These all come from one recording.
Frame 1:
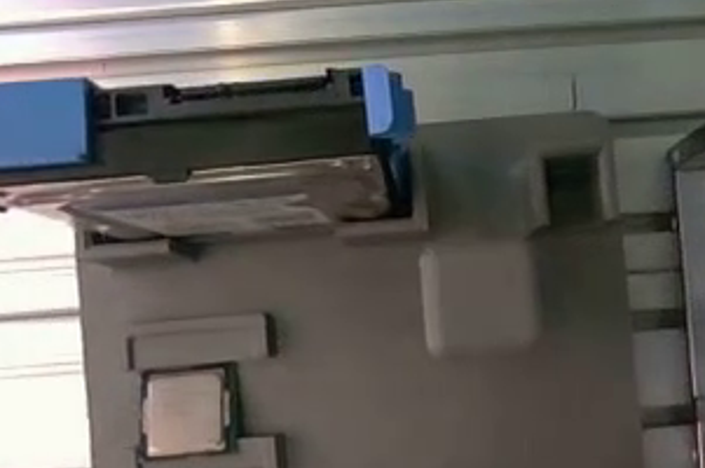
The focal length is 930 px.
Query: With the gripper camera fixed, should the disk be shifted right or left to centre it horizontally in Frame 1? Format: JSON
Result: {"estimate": "right"}
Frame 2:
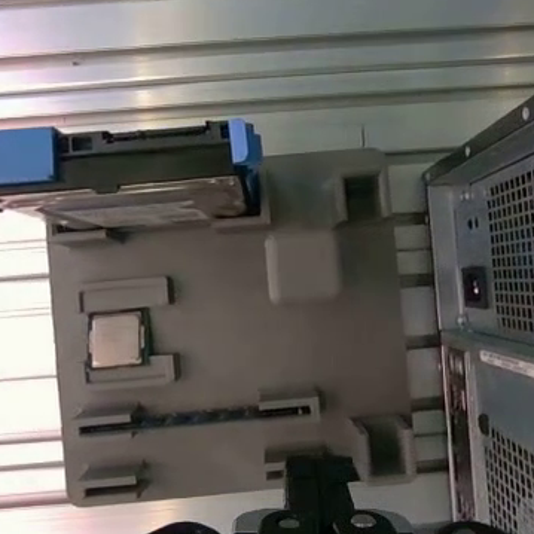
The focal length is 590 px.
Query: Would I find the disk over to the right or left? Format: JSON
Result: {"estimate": "left"}
